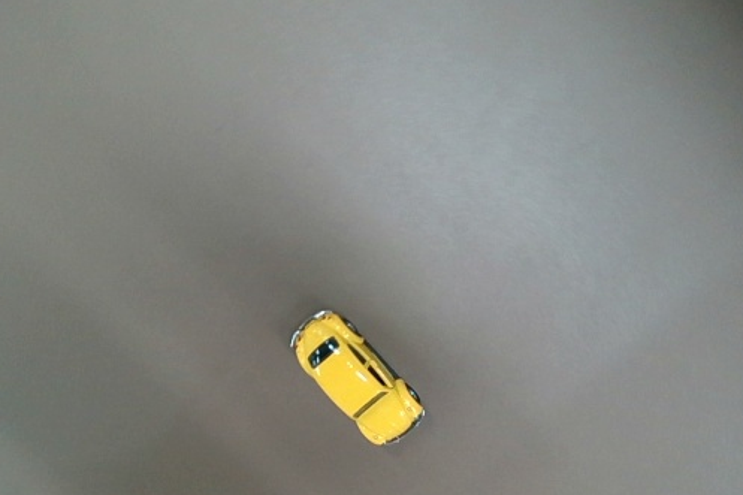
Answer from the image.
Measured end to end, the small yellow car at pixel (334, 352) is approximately 11 cm.
